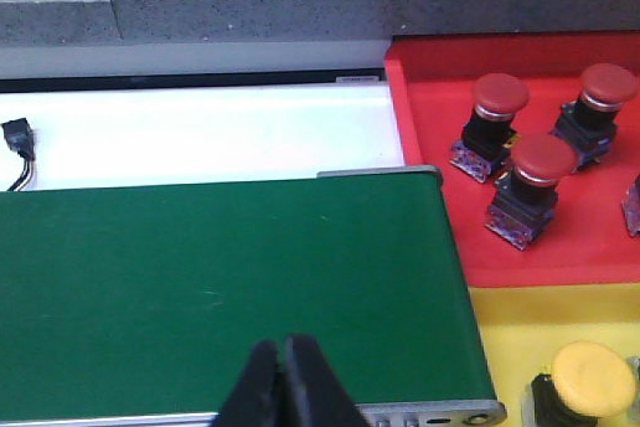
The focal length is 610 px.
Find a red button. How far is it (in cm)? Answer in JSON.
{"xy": [543, 158], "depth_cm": 37.6}
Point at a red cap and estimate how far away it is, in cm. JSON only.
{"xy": [501, 93], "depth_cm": 41.4}
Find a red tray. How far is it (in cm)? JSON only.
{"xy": [587, 246], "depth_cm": 42.6}
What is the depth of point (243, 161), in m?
0.491
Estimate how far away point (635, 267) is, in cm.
38.0
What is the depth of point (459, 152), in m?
0.463
